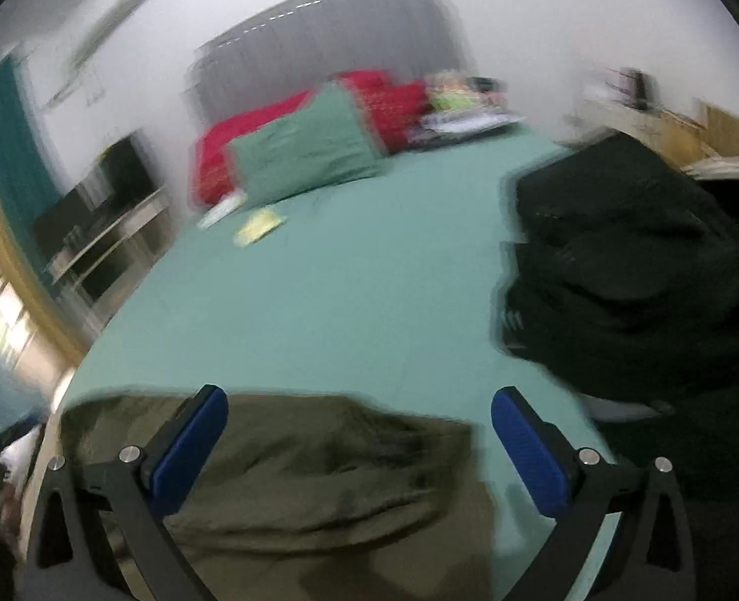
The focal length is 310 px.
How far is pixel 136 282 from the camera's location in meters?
1.633

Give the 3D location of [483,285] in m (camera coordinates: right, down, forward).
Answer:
(0.149, -0.019, 0.385)

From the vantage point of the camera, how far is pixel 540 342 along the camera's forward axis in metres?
0.265

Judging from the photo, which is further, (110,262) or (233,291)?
(110,262)

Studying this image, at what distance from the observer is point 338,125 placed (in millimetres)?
816

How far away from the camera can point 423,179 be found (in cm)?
73.1

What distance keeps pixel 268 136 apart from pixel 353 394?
3.357 feet

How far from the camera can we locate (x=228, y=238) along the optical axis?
0.897 metres

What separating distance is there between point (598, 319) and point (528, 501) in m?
0.157

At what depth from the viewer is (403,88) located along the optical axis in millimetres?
913

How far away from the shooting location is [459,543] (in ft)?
0.557

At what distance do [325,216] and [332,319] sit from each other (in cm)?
39.5

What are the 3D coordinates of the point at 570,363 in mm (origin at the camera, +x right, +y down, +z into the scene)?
(178, 56, 228)

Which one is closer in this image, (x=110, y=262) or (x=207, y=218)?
(x=207, y=218)

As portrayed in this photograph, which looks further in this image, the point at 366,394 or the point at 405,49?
the point at 405,49

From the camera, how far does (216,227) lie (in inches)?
42.11

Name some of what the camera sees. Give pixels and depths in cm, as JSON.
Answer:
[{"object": "teal pillow", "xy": [307, 148], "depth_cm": 87.4}, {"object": "grey headboard", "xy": [328, 44], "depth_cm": 112.7}]

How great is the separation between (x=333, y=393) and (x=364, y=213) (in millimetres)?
456
